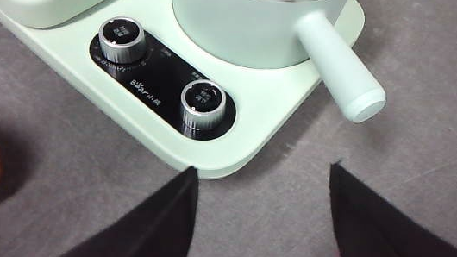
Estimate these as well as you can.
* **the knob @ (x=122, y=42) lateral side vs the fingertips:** left
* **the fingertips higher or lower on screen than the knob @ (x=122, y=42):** lower
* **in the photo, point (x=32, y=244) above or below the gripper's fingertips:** below
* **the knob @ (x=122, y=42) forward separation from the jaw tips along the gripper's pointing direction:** 7.3in
